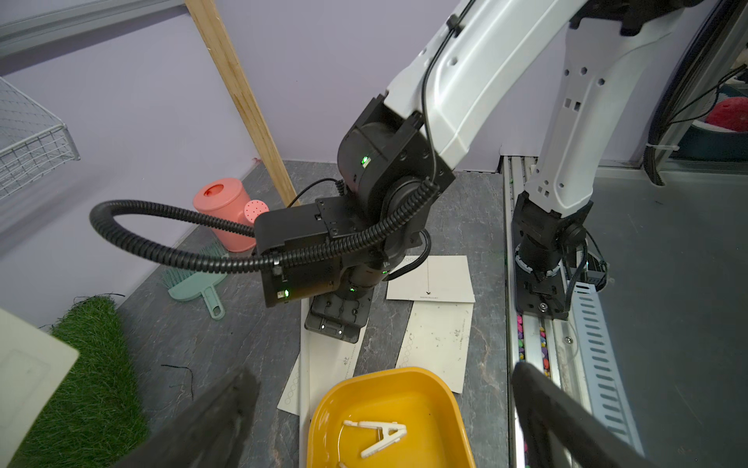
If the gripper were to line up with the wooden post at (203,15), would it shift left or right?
left

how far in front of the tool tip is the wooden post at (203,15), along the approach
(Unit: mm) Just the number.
298

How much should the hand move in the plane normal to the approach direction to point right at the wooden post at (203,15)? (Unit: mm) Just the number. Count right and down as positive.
-192, -156

